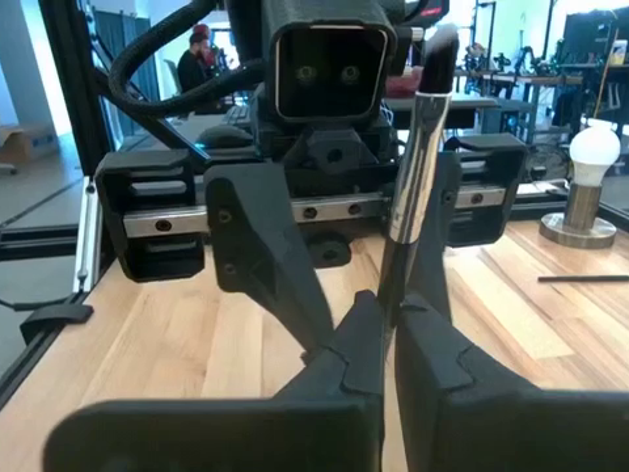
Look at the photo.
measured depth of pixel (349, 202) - 18.0 centimeters.
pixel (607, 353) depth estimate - 35.1 centimeters.
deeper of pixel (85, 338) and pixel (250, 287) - Pixel (85, 338).
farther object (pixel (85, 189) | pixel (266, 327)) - Pixel (85, 189).
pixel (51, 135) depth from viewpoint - 472.9 centimeters.
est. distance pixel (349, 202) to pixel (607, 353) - 31.8 centimeters.
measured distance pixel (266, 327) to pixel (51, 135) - 524.8 centimeters.
